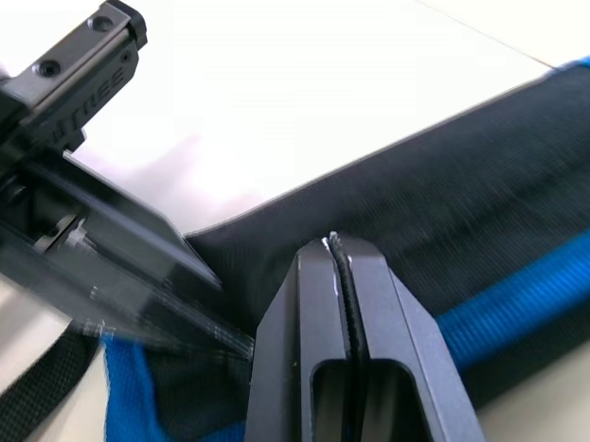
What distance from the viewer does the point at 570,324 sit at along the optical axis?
92mm

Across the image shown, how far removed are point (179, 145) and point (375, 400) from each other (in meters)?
0.139

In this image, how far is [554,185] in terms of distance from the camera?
10.5 cm

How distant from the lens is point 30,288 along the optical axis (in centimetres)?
9.0

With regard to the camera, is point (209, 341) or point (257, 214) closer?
point (209, 341)

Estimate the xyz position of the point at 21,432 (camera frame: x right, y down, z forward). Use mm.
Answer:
(-80, 62, 108)

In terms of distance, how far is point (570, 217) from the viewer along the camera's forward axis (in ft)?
0.328

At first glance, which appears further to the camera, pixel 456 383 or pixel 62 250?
pixel 62 250

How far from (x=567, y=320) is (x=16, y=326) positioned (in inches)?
6.62

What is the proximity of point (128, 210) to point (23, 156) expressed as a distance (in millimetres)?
31

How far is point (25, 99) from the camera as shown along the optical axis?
0.317 feet

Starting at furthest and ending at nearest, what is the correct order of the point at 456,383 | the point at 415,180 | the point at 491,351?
the point at 415,180, the point at 491,351, the point at 456,383

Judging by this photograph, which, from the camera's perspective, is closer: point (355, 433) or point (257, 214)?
point (355, 433)

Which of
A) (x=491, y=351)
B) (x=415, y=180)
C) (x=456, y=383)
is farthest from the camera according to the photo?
(x=415, y=180)

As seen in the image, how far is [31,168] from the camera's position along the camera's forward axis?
0.100m

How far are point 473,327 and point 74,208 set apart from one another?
110 mm

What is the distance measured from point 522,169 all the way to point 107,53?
13.0 centimetres

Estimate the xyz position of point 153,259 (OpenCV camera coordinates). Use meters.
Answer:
(-0.037, 0.010, 0.097)

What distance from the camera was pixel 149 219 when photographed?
0.105m

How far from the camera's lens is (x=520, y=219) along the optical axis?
0.102 metres

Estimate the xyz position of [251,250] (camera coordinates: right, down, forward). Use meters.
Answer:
(-0.014, 0.009, 0.118)

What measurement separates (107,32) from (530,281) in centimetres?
13.9

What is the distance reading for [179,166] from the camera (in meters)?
0.159
